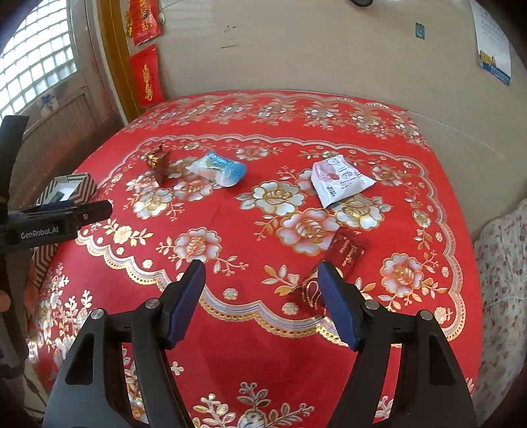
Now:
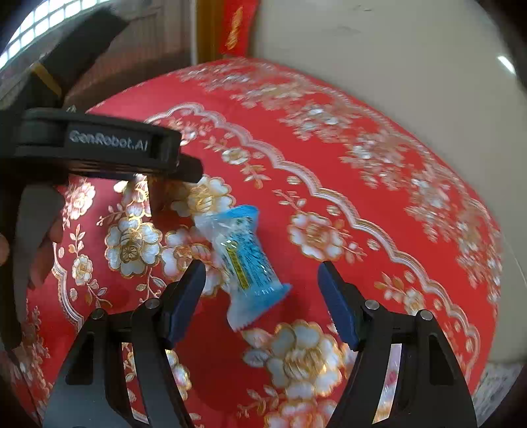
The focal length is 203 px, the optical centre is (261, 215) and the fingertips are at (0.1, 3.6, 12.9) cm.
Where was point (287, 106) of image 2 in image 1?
[208, 114]
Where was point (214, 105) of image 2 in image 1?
[164, 133]
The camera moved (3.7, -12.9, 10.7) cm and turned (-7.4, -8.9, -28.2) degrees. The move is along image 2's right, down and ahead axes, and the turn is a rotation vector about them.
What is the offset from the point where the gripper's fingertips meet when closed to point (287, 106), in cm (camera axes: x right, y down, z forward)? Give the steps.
Same point in image 1: (208, 114)
Lens distortion: too large to triangulate
Depth by eye: about 28.6 cm
Right of the camera: about 4.1 cm
Down from the camera: about -17.1 cm
From the fingertips = (right, down, depth) - fingertips = (4.1, -17.1, 28.6) - (0.1, 3.6, 12.9) = (4.0, -20.7, 15.7) cm
If I closed now, would that point be between the fingertips? no
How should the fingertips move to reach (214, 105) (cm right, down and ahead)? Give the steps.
Same point in image 1: (164, 133)
Lens distortion: too large to triangulate
Depth by eye: about 27.4 cm
Right of the camera: about -7.2 cm
Down from the camera: about -16.9 cm
From the fingertips = (right, down, depth) - fingertips = (-7.2, -16.9, 27.4) - (0.1, 3.6, 12.9) = (-7.3, -20.5, 14.5) cm
If I closed now, would that point be between the fingertips? no
